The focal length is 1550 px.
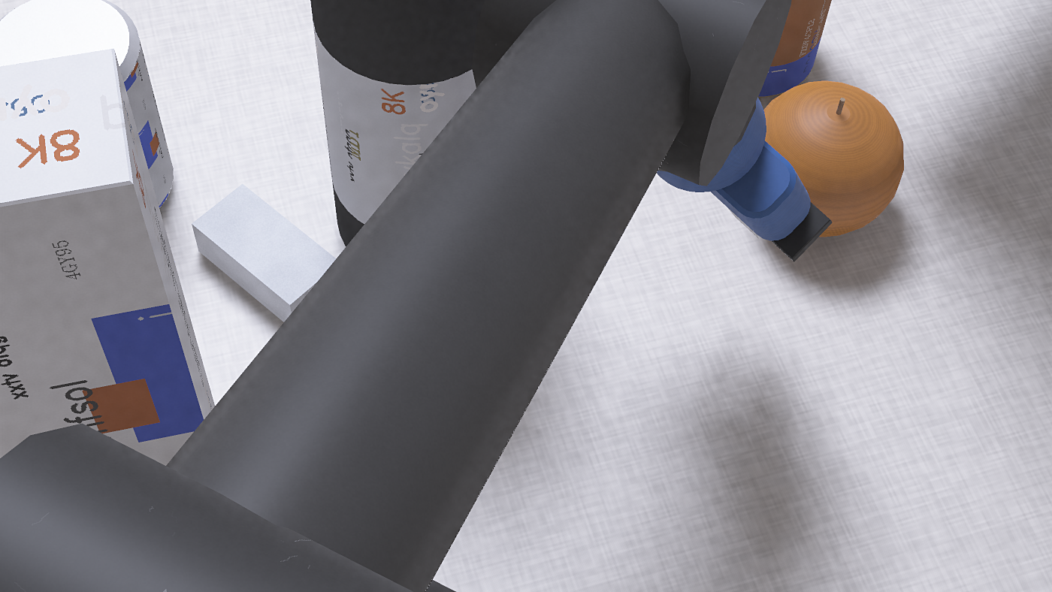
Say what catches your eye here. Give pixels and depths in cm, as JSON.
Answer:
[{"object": "block", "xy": [261, 250], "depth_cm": 77.5}]

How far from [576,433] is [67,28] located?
31.1 cm

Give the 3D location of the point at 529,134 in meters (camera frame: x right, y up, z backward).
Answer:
(0.001, 0.042, -0.406)

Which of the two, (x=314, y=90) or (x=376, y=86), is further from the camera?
(x=314, y=90)

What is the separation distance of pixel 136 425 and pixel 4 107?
143 mm

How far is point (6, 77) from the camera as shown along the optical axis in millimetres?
465

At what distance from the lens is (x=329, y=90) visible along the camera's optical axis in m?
0.701

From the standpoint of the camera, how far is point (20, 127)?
45.5 centimetres

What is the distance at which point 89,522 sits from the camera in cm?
26.3

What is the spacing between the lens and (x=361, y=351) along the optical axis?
32.5 cm

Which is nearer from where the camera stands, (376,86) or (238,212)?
(376,86)

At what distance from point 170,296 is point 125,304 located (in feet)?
0.066

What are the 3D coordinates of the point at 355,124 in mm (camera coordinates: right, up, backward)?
(-77, 78, -701)

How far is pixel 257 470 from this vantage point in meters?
0.292

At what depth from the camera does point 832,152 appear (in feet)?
2.504

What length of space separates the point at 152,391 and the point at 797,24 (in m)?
0.429

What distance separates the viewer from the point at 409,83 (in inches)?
26.21

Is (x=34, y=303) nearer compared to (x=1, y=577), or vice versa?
(x=1, y=577)
